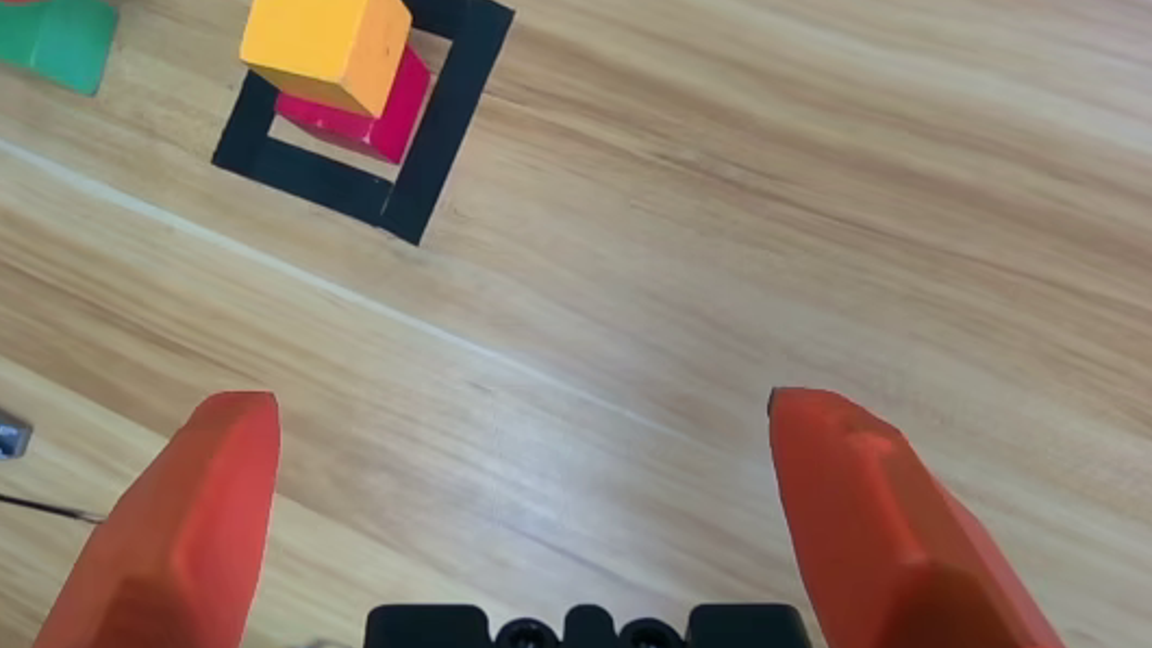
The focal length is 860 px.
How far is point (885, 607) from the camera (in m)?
0.105
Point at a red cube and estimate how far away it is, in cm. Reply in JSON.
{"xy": [383, 138], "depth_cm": 33.0}
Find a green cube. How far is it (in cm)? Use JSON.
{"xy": [59, 38], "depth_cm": 35.1}
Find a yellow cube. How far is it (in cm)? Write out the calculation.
Position in the image: (329, 22)
Endpoints: (250, 8), (401, 49)
Apparent span = sqrt((401 - 250)**2 + (49 - 8)**2) = 156 px
Physical span ~ 5.2 cm
Depth = focal length * physical span / apparent span = 860 * 5.2 / 156 = 28.7 cm
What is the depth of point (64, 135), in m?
0.385
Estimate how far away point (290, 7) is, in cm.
27.2
